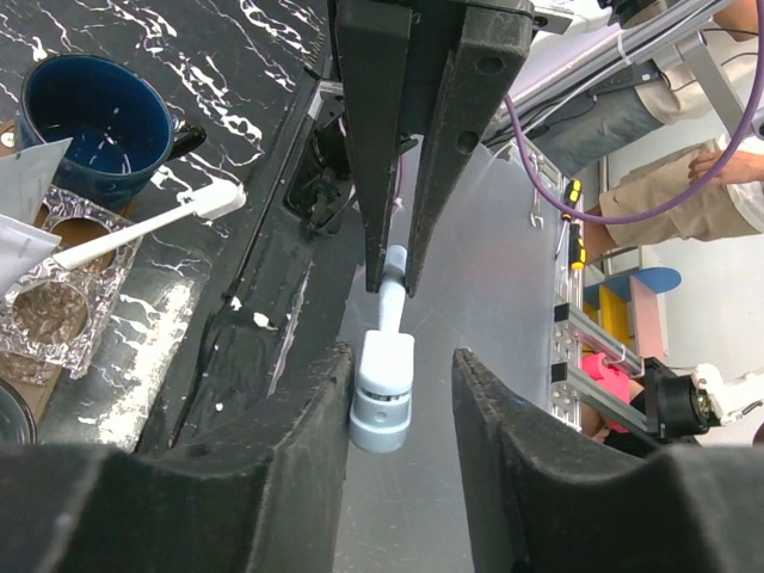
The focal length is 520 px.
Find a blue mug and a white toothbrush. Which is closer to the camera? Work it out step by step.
Blue mug: pixel (88, 102), depth ≈ 37.3 cm
White toothbrush: pixel (215, 199), depth ≈ 31.0 cm
Depths: 31.0 < 37.3
Closer: white toothbrush
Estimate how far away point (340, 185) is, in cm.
60.2
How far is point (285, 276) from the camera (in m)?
0.532
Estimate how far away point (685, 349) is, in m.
2.160
